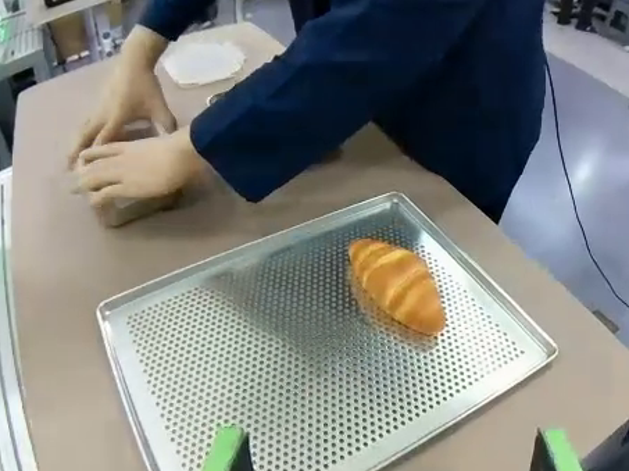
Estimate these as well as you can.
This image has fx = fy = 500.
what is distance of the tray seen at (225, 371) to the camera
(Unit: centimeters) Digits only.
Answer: 47
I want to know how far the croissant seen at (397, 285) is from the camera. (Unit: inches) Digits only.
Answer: 20
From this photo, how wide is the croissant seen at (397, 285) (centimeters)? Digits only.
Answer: 7
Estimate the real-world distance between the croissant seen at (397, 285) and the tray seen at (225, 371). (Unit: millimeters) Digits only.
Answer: 192
